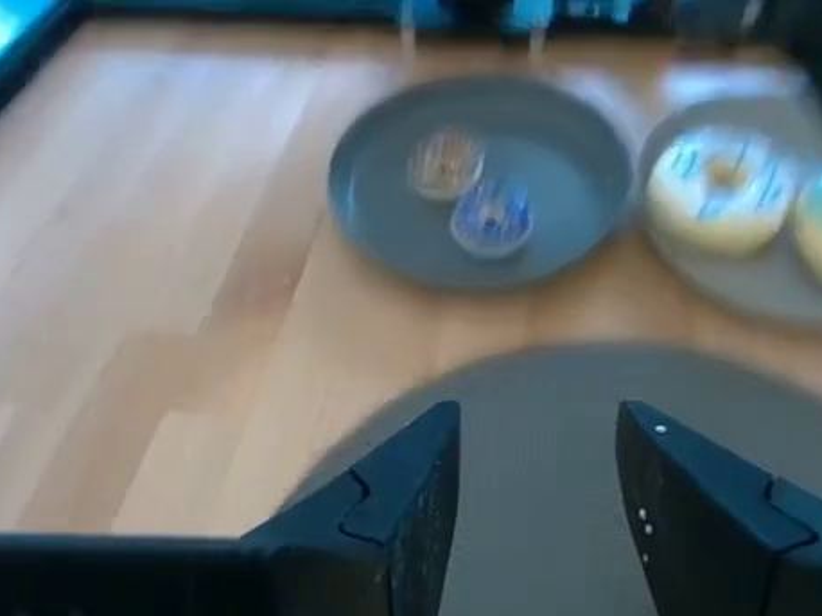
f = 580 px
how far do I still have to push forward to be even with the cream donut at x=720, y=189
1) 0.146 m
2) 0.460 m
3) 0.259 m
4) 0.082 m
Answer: 3) 0.259 m
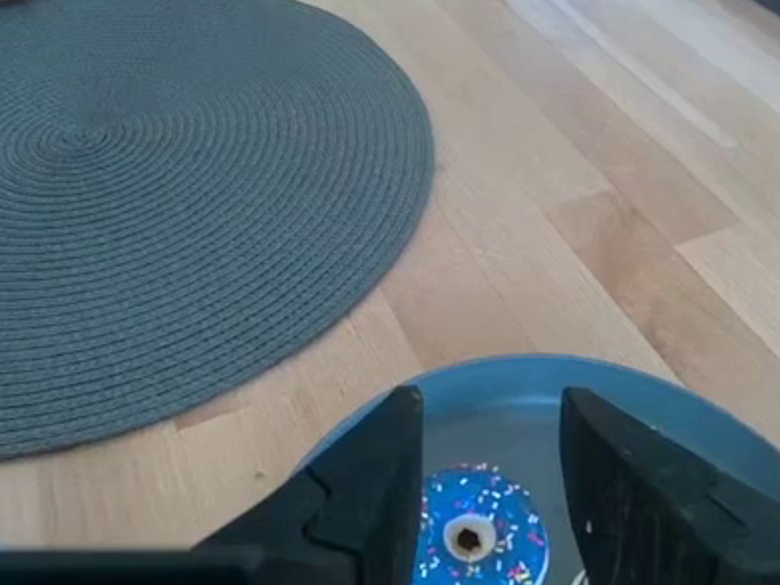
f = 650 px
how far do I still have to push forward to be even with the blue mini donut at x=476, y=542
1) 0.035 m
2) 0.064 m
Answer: 2) 0.064 m
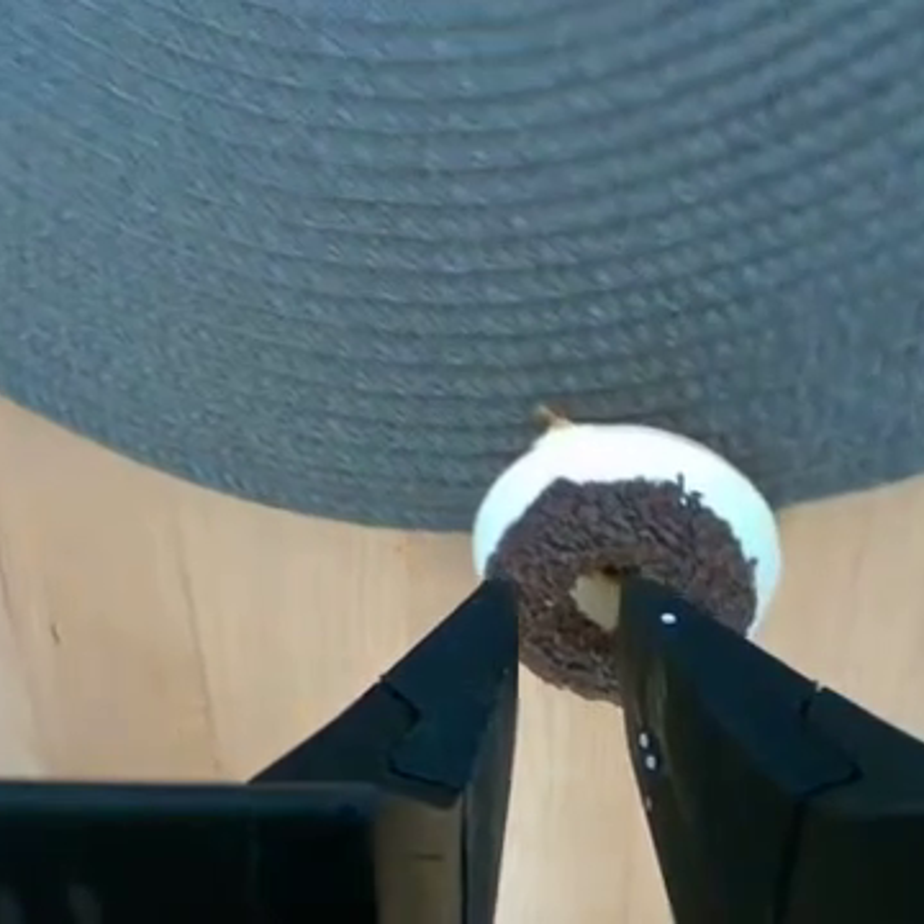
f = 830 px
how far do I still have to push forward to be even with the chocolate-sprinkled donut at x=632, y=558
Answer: 0.021 m
